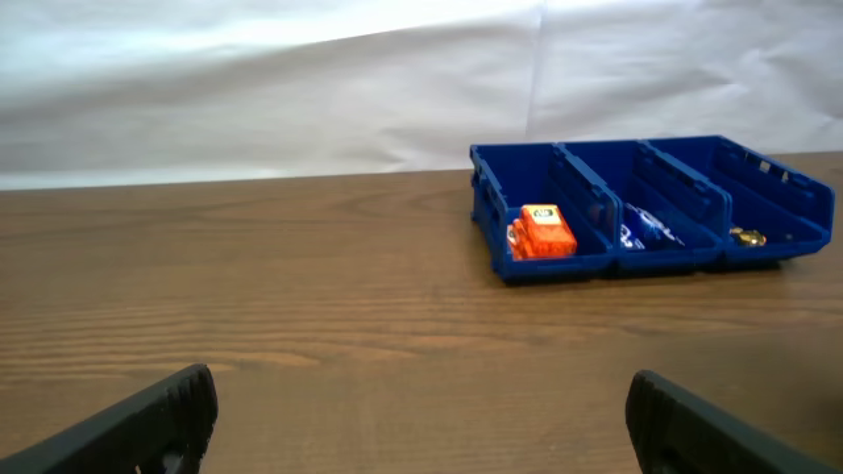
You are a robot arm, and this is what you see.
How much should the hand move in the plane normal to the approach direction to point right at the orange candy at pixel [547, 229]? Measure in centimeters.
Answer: The alignment correction needed for the orange candy at pixel [547, 229] in gripper coordinates is 10.4 cm to the right and 9.2 cm down.
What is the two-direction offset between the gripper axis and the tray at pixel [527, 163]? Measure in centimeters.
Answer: The alignment correction needed for the tray at pixel [527, 163] in the gripper's frame is 10.3 cm to the right and 6.5 cm down.
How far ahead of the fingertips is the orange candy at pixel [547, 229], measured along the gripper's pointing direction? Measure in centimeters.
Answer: The orange candy at pixel [547, 229] is 28.6 cm ahead.
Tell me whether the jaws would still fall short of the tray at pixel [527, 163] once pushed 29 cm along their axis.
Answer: yes
